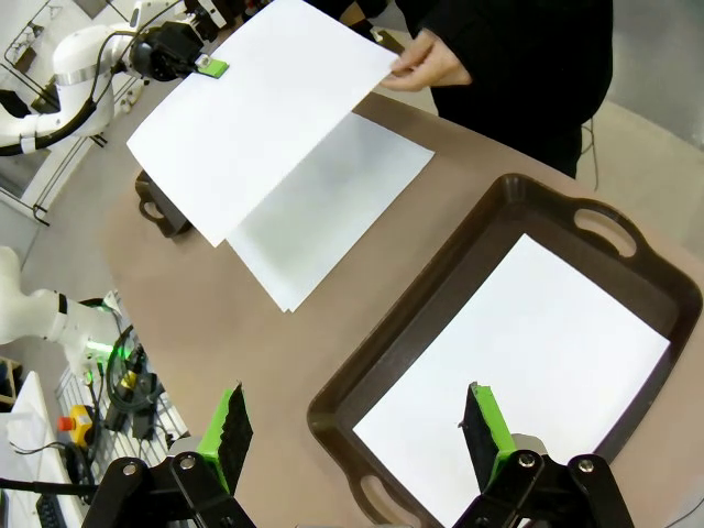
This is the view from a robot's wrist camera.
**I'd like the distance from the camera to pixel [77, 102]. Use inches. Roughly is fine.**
19 inches

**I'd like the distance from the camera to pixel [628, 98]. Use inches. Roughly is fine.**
52 inches

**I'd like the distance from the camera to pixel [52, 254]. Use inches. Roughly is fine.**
120 inches

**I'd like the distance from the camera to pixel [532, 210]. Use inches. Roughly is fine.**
17 inches

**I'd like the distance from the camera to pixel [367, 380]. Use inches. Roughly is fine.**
17 inches

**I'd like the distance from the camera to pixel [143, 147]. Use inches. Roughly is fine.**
17 inches

